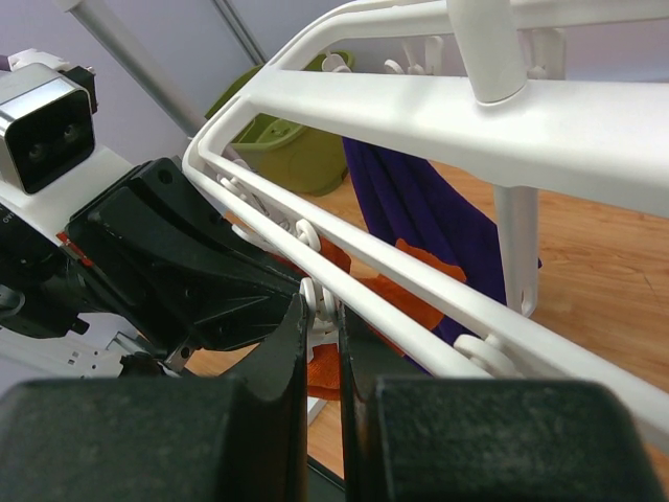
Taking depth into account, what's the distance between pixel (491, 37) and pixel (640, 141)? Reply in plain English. approx 4.3 centimetres
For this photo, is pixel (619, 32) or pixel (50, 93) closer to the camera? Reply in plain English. Pixel (50, 93), it seems.
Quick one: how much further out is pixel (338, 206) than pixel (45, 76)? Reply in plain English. Close to 62.7 centimetres.
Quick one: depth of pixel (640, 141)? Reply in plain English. 7.8 centimetres, roughly.
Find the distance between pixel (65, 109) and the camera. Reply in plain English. It's about 16.3 centimetres away.
